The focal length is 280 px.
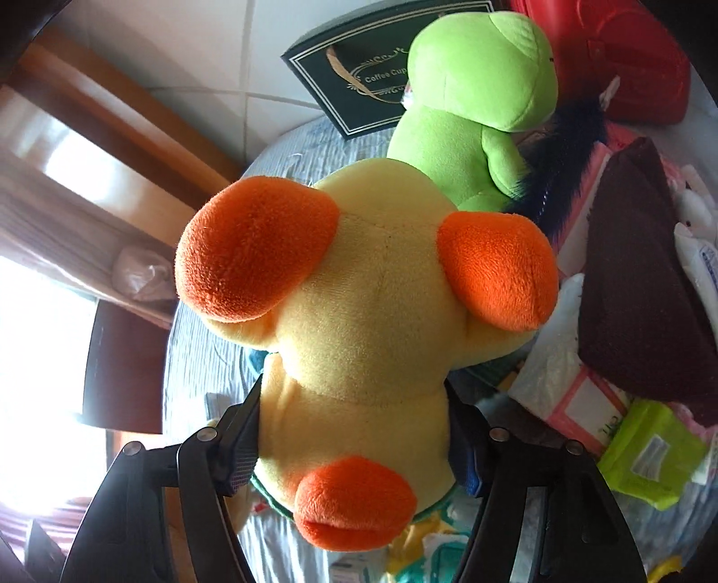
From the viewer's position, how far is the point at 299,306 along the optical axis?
8.7cm

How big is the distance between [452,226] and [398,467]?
0.270 feet

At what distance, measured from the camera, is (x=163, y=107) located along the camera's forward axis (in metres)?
0.36

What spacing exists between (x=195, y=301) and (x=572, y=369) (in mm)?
155

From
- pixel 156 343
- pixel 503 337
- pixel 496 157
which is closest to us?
pixel 503 337

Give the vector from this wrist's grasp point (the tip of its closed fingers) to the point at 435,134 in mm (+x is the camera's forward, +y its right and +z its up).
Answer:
(25, 53, 150)

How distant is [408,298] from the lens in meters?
0.08

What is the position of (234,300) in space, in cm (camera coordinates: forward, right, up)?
(6.8, -3.2, 0.1)

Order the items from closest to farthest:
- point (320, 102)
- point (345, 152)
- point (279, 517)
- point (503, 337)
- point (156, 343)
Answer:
1. point (503, 337)
2. point (279, 517)
3. point (320, 102)
4. point (345, 152)
5. point (156, 343)

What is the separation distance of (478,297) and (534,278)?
0.02 meters

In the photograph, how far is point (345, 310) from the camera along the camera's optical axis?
83mm

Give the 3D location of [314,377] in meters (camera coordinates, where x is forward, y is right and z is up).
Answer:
(0.087, -0.013, -0.024)

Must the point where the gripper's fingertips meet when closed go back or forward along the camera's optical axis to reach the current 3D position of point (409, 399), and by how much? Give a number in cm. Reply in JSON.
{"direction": "back", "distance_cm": 4.1}

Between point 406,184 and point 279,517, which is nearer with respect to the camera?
point 406,184

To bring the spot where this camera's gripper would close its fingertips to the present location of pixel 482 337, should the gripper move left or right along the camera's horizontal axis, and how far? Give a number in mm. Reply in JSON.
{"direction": "right", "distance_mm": 43}

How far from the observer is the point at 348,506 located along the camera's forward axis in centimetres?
6.7

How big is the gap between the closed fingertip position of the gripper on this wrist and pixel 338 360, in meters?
0.05

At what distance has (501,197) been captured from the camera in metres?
0.16

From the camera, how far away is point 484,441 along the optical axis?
0.240 feet

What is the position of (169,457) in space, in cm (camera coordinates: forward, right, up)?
(6.5, -6.0, -5.0)

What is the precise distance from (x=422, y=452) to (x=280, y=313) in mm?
69

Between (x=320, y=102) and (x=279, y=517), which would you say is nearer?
(x=279, y=517)

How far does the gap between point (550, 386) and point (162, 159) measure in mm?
711

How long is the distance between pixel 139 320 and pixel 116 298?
255 mm

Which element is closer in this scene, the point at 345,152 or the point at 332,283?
the point at 332,283

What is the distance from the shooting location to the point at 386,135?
35.8 cm

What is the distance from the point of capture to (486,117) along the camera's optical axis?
0.12 metres
